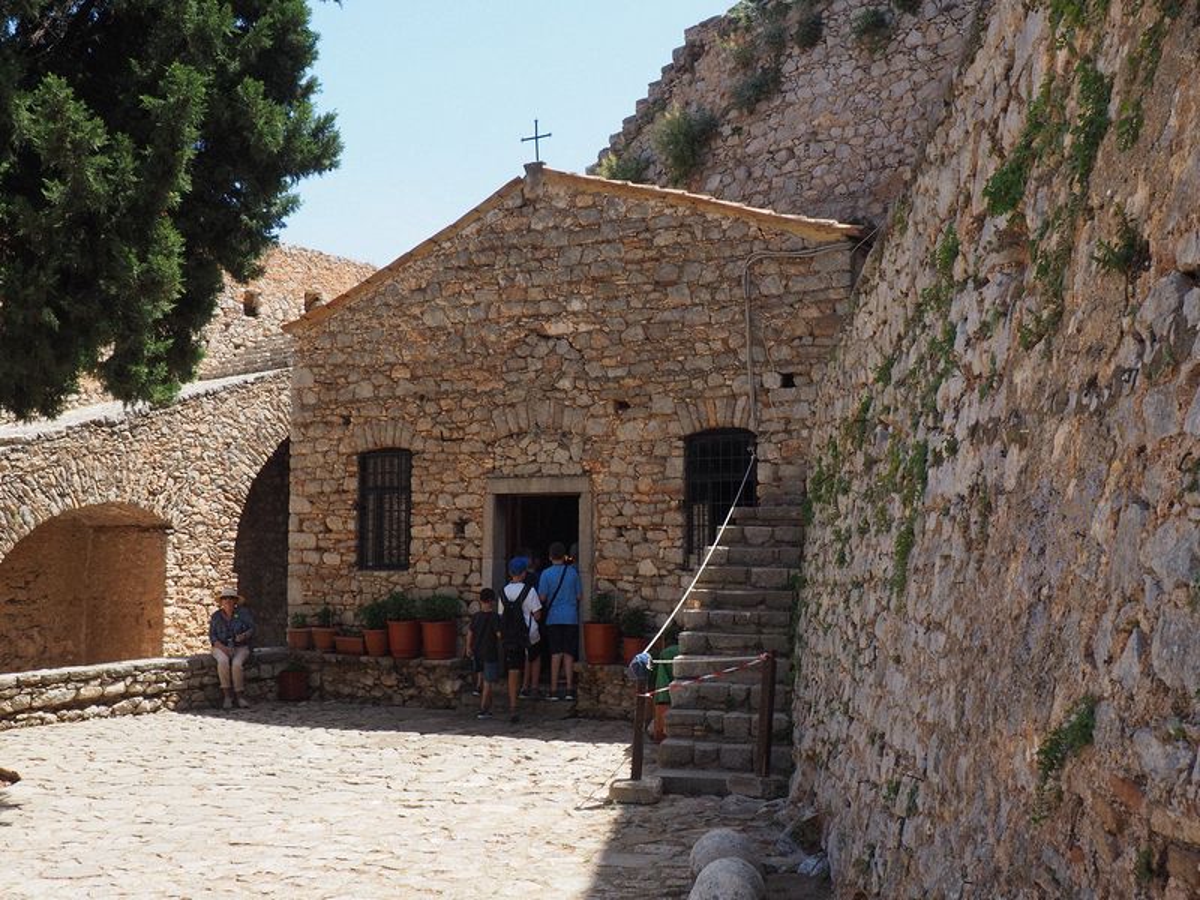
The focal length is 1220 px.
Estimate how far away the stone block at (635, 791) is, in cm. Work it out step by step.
Edge pixels: (608, 792), (662, 792)
Physical span ≈ 39.0 cm
Span in the image = 662 - 608 = 54 px
Depth = focal length · physical span / span in the image = 1220 · 39.0 / 54 = 881.1 cm
